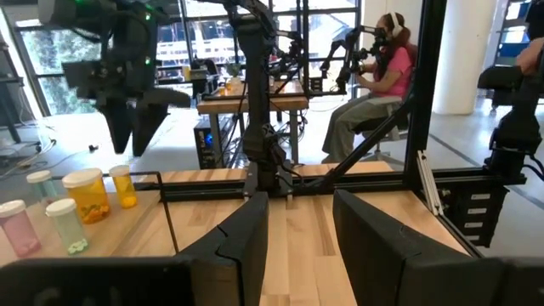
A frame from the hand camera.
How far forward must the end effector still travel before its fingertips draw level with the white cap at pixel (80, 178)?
22.9 cm
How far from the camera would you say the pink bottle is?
30.8 cm
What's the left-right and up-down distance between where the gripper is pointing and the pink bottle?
left by 30.3 cm / down by 12.3 cm
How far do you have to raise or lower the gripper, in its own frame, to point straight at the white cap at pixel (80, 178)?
down by 9.5 cm
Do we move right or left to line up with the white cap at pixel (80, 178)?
left
